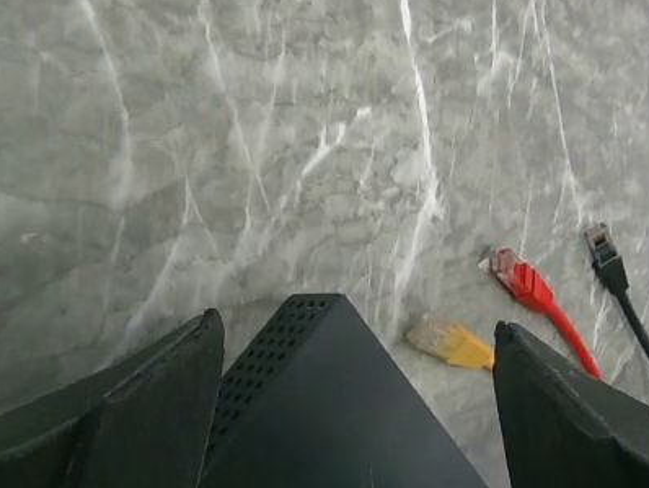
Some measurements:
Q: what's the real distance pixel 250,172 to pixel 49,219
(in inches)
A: Close to 2.4 inches.
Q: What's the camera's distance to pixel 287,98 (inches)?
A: Looks like 8.2 inches.
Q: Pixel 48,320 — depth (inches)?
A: Roughly 6.2 inches.
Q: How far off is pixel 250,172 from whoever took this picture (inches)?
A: 7.8 inches or so.
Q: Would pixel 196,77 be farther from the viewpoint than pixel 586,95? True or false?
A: False.
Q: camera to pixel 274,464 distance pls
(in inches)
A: I'd estimate 6.5 inches.
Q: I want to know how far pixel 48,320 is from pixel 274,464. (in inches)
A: ~2.6 inches
